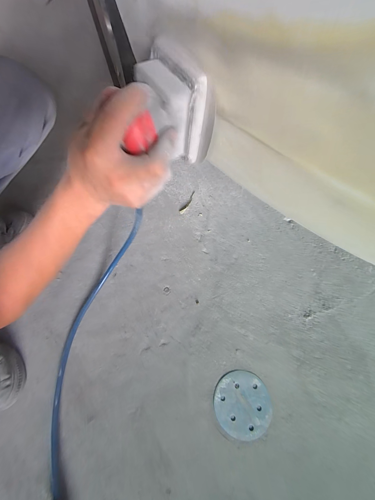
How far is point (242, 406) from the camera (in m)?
0.423
